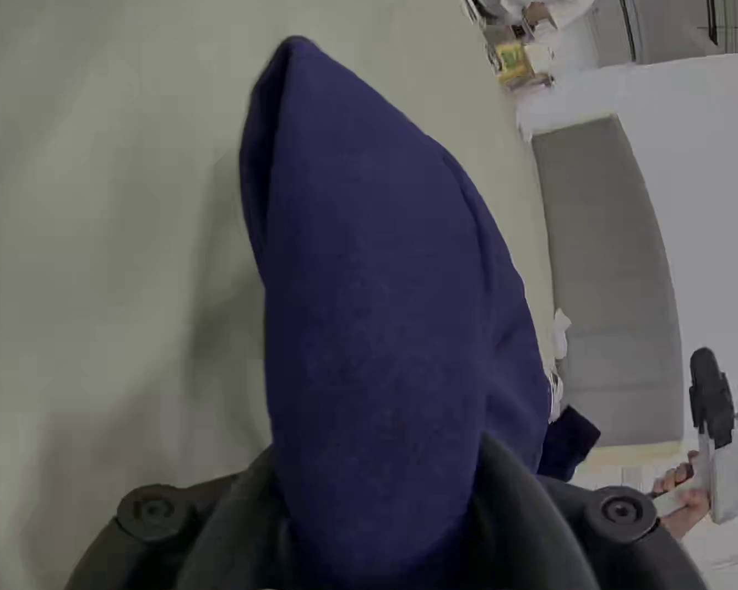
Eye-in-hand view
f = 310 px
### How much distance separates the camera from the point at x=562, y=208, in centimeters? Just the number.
87.0

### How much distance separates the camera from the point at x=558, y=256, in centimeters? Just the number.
84.5

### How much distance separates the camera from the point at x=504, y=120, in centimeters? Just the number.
66.3

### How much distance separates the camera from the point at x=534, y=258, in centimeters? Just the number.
64.6

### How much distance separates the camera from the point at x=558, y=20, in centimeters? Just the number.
74.9

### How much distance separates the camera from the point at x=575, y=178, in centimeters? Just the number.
85.9

